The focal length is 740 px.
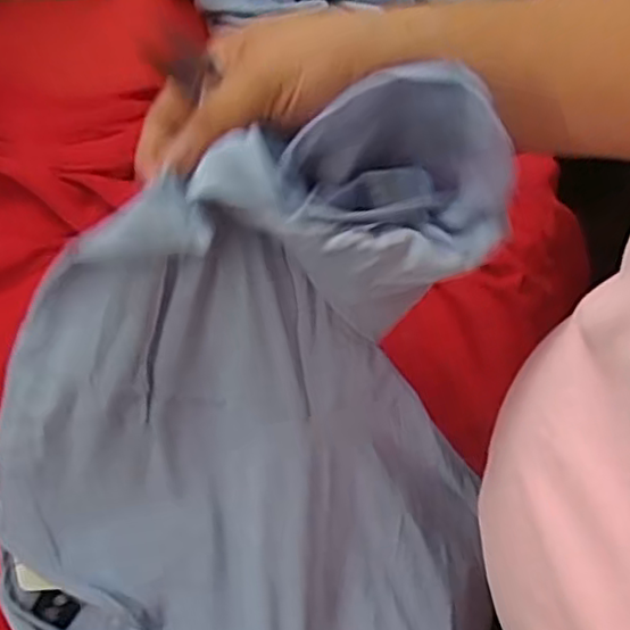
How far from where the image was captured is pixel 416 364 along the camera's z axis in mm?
560

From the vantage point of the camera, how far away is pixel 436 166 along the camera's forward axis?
41.4 centimetres

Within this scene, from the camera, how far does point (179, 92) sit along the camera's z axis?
1.264 ft

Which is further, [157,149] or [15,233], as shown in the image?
[15,233]

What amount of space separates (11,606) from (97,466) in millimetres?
123

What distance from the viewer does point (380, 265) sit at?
0.364 meters

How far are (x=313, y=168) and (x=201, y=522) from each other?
0.220 meters

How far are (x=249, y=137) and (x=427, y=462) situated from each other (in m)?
0.233

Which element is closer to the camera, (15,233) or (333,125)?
(333,125)

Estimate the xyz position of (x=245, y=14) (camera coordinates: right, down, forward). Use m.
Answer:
(-0.055, -0.242, 0.682)

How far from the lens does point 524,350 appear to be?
57.4 centimetres

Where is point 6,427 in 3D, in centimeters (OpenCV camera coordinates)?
(-17.2, 6.6, 42.5)

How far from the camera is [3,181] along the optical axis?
1.987ft

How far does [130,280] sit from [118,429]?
96 millimetres

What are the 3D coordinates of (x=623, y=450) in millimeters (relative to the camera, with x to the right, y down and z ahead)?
(118, 52, 268)

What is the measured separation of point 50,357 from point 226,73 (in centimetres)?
16.7

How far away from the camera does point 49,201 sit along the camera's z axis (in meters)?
0.612

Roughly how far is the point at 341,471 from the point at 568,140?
233mm

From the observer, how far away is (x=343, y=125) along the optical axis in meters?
0.372

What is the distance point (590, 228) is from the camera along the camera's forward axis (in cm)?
72.3
